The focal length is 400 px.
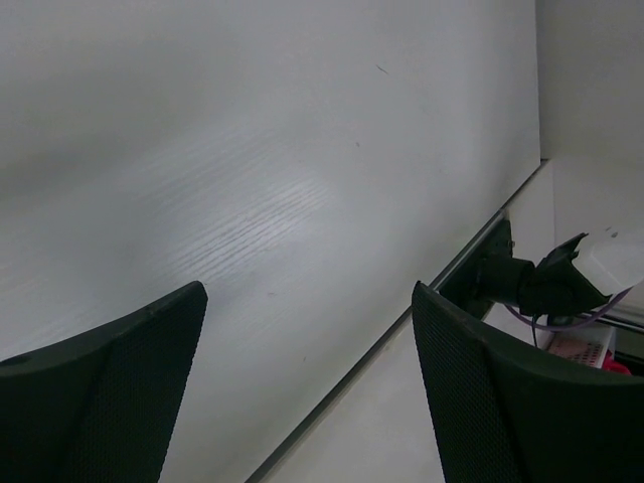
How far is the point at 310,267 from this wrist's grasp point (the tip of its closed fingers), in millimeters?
174

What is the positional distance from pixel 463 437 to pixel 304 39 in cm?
27.6

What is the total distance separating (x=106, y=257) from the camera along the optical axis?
0.704 feet

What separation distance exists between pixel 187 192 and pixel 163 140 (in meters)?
0.033

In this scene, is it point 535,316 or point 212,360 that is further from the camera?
point 535,316

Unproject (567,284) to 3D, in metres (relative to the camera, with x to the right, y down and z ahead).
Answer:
(0.267, 0.043, 0.427)

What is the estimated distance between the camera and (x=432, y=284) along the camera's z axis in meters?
0.464

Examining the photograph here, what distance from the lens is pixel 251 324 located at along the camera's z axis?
290mm

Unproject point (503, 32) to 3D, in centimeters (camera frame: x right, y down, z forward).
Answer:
(23.2, -27.1, 49.9)

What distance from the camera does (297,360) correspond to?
0.329m

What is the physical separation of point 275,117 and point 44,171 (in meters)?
0.145

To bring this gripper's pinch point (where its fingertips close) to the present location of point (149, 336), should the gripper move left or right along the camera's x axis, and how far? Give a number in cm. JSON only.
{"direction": "left", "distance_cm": 4.0}

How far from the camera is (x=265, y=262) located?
0.291 metres

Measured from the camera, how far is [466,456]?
9.6 centimetres

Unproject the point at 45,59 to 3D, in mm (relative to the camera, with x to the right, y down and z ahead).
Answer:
(-129, -87, 183)

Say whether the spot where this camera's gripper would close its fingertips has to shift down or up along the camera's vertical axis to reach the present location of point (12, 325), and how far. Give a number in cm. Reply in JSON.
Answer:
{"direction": "down", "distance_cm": 2.2}

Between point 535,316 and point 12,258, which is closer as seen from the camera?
point 12,258

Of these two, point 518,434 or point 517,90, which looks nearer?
point 518,434

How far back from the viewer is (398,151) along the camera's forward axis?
0.383 meters

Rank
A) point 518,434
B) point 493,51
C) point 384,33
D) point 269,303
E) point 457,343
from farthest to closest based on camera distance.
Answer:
point 493,51, point 384,33, point 269,303, point 457,343, point 518,434

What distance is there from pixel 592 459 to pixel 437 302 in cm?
6.9

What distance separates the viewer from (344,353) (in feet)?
1.218

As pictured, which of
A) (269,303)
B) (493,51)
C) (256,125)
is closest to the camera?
(256,125)

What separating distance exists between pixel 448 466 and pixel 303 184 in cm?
22.8

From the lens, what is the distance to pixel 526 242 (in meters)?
0.649

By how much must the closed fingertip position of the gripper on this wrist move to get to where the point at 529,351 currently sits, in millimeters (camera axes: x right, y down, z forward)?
(51, 7, -64)

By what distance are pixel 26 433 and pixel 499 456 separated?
8.5 centimetres
